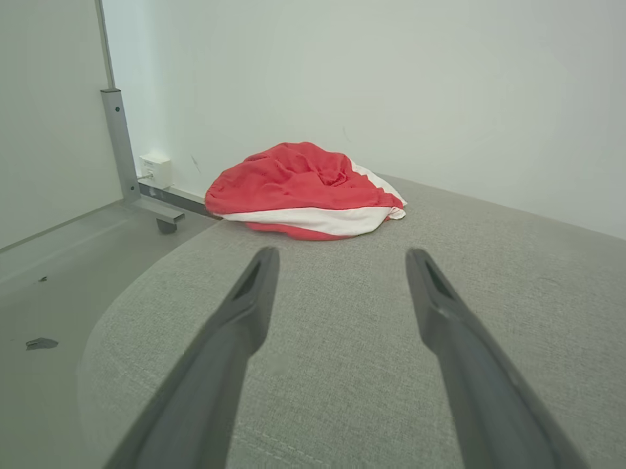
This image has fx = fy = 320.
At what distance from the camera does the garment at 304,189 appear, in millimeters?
Looks like 391mm.
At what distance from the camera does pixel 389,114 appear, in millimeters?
Looks like 713mm.
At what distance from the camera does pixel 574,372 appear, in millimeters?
Looks like 216mm.
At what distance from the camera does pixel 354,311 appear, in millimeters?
Looks like 268mm.
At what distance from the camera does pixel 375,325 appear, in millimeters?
Looks like 256mm.
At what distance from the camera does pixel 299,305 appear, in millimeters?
Looks like 273mm.
